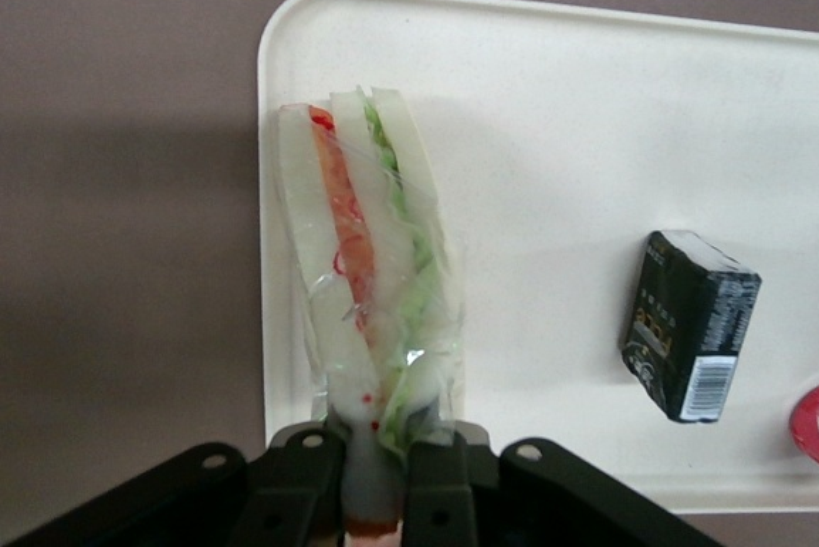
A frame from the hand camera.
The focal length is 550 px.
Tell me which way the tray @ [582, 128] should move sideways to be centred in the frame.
left

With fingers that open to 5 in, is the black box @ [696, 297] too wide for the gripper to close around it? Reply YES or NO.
NO

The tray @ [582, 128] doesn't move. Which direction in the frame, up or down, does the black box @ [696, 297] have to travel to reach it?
up

